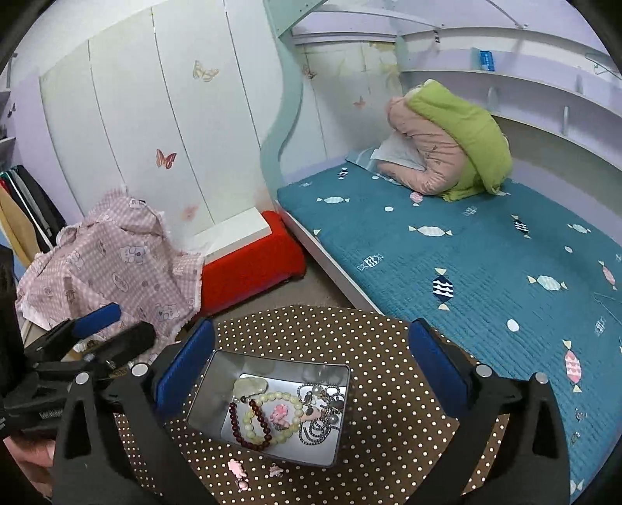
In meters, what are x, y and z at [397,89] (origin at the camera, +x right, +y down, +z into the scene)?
(0.619, -1.172, 1.339)

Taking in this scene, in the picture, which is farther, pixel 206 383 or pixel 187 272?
pixel 187 272

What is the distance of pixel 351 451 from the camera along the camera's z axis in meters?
0.17

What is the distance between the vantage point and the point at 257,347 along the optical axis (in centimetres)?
29.7

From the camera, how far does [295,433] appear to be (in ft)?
0.65

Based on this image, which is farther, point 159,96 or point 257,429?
point 159,96

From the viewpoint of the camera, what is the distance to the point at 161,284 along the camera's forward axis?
915 millimetres

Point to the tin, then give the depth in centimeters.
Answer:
(272, 363), 21.4 centimeters

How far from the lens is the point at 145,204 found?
89.1cm

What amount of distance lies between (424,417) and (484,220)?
0.91m

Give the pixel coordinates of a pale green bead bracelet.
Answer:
(268,418)

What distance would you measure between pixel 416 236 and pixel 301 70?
1.10 m

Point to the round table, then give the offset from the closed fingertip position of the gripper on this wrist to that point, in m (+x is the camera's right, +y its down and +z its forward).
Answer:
(389, 389), offset (0.084, 0.109, 0.089)

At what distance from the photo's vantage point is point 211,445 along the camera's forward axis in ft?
0.63

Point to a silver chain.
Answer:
(323, 412)

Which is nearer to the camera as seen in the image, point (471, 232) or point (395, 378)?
point (395, 378)

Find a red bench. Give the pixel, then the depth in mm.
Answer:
(253, 268), 1197 mm

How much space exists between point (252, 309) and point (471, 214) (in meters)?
1.19

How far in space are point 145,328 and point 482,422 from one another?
0.532 ft

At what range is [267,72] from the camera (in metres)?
1.02

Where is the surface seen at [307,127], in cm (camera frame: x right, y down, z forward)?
(-1.5, -74.1, 128.2)

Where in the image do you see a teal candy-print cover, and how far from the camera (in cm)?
(467,253), 69.6 cm

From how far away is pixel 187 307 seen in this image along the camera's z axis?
1007 millimetres
